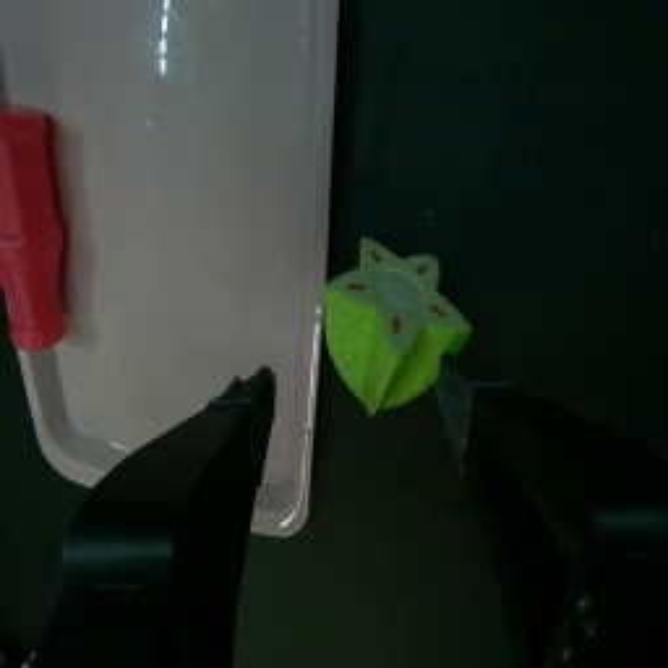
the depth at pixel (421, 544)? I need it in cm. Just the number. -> 18.4
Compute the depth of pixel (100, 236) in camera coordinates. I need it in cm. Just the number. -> 16.9
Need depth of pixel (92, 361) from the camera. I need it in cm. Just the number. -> 19.0
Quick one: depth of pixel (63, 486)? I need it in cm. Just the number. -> 22.5
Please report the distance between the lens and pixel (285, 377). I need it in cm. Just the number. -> 17.1
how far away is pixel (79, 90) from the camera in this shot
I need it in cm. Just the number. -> 15.2
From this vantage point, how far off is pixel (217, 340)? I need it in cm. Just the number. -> 17.3
